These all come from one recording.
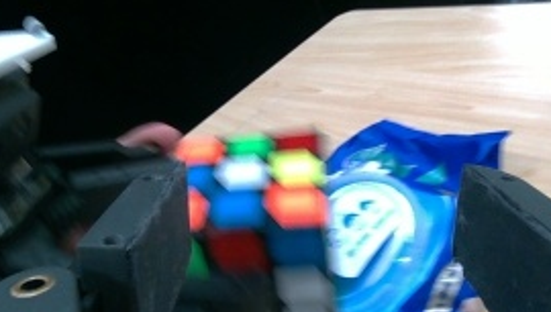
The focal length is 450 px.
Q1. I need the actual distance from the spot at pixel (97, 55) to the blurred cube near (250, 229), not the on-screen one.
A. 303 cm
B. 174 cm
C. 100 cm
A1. C. 100 cm

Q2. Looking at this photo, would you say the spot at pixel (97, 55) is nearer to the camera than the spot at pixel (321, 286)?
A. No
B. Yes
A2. A. No

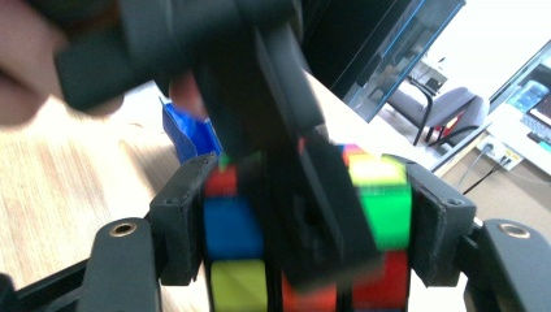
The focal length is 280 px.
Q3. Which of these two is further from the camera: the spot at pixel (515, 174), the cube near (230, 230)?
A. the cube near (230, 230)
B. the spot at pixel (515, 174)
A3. B. the spot at pixel (515, 174)

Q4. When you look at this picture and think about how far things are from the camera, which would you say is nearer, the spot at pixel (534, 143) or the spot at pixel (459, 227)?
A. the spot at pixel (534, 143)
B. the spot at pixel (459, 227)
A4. B. the spot at pixel (459, 227)

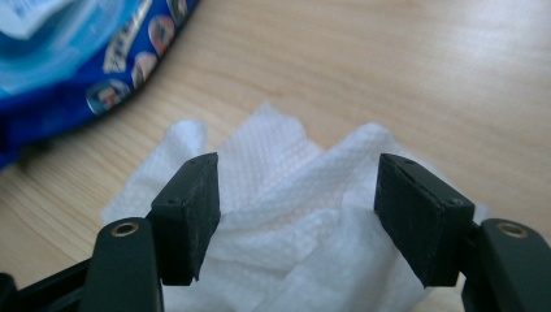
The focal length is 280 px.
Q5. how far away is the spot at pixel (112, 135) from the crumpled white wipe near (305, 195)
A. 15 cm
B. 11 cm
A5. B. 11 cm

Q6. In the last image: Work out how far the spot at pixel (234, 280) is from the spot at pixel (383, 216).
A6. 6 cm.

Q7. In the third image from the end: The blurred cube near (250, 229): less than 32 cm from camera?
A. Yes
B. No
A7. A. Yes

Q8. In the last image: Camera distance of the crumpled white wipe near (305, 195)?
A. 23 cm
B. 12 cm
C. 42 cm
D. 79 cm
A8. B. 12 cm

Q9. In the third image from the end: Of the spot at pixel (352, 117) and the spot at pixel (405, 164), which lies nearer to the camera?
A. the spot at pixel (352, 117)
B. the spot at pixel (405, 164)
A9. B. the spot at pixel (405, 164)

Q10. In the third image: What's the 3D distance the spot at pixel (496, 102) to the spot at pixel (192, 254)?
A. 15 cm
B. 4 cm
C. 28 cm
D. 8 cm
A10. A. 15 cm

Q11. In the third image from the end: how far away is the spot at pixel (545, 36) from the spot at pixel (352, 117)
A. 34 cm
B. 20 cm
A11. B. 20 cm

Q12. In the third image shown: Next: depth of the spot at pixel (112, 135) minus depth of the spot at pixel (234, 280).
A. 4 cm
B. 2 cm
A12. A. 4 cm

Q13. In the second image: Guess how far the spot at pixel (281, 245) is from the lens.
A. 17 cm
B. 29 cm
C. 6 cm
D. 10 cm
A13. C. 6 cm

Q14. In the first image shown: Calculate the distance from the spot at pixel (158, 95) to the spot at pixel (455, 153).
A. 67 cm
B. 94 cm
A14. B. 94 cm

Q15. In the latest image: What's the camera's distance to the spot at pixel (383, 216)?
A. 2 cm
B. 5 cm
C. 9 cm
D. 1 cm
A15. C. 9 cm

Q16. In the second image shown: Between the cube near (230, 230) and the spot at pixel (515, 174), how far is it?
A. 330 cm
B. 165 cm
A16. B. 165 cm

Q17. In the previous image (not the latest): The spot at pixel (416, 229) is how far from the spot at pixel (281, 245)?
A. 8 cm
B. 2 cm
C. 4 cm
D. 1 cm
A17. C. 4 cm

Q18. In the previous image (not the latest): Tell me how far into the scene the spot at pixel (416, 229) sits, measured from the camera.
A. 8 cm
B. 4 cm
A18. A. 8 cm

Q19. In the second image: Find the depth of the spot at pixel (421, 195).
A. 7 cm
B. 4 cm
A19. A. 7 cm

